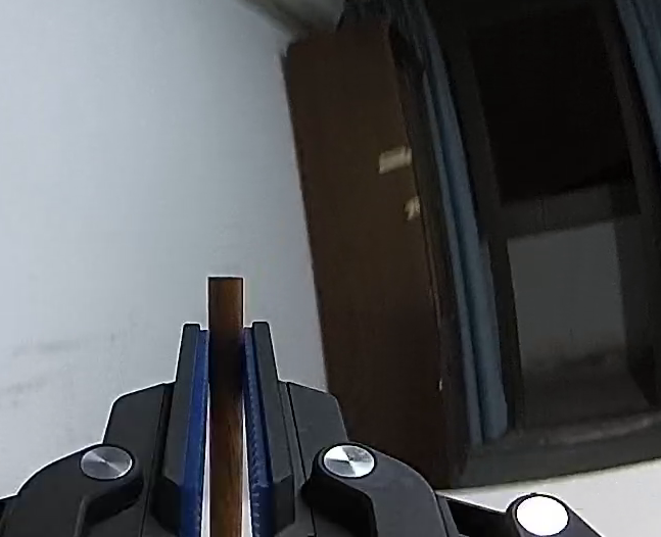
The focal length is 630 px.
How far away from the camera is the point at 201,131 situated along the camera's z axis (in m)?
1.647

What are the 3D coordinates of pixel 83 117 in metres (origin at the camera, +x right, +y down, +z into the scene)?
(-0.507, -0.308, 1.189)

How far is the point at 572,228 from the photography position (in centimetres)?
318.7

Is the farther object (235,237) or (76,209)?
(235,237)

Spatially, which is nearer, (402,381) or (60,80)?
(60,80)

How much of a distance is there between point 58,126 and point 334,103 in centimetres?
127.4

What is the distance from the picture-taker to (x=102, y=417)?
45.12 inches

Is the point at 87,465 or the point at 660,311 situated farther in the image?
the point at 660,311

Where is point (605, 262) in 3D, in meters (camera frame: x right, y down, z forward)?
(1.501, 0.007, 3.168)

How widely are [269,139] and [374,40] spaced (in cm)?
53.7

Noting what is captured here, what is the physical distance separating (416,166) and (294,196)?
0.445m

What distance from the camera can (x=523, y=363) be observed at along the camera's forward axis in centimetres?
330.1

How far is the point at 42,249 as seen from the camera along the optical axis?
1044 mm

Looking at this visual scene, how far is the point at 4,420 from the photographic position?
2.993ft

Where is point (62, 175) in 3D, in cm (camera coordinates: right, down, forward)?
(-51.4, -17.5, 111.7)

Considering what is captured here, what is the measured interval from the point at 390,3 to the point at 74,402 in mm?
2587

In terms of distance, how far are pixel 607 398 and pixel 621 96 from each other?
156.6 cm

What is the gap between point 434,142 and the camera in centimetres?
288.8

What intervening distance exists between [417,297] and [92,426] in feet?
4.298

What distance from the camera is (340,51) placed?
2195 millimetres

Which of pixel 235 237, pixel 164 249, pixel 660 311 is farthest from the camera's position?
pixel 660 311

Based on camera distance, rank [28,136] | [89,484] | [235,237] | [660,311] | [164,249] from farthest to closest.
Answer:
[660,311] > [235,237] > [164,249] > [28,136] > [89,484]

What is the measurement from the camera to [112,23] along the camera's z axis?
1314 millimetres
